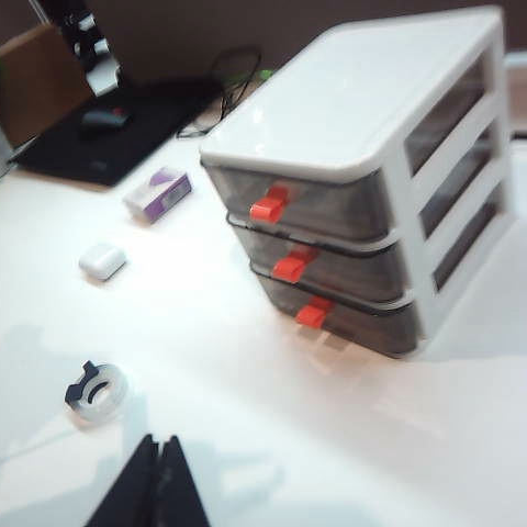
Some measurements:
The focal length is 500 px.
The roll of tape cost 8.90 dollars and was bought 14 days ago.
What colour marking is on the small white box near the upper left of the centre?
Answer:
The small white box has purple markings on it.
The tape located at (97,392) is how far from the camera (inches)? Round it. Tell me briefly.
Answer:
The camera is 17in from the tape located at (97,392).
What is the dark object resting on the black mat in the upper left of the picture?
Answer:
It is a computer mouse.
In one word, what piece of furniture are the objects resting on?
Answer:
Table
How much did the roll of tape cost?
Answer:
8.90 dollars
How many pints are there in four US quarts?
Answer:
Eight pints
